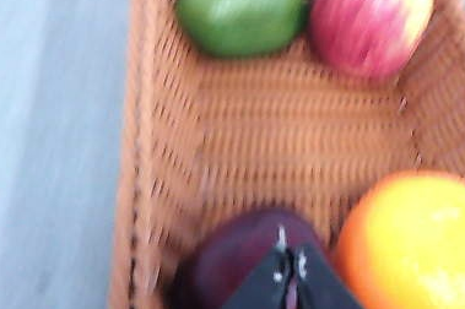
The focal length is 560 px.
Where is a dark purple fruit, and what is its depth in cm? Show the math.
Position in the image: (225, 265)
Edges: (171, 303), (303, 218)
Apparent size = √((303 − 171)² + (303 − 218)²) = 157 px
Physical size ≈ 6.2 cm
Distance = focal length × physical size / apparent size = 560 × 6.2 / 157 = 22.1 cm
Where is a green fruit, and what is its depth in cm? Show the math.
Position in the image: (241, 7)
Edges: (176, 8), (307, 8)
Apparent size = 307 − 176 = 131 px
Physical size ≈ 7.8 cm
Distance = focal length × physical size / apparent size = 560 × 7.8 / 131 = 33.3 cm
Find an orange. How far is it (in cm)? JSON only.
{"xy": [430, 260], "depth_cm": 22.5}
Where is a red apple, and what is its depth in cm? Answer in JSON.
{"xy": [372, 10], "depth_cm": 30.8}
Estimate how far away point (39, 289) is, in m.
0.260
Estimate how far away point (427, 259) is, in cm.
22.5
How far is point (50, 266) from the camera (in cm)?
26.7
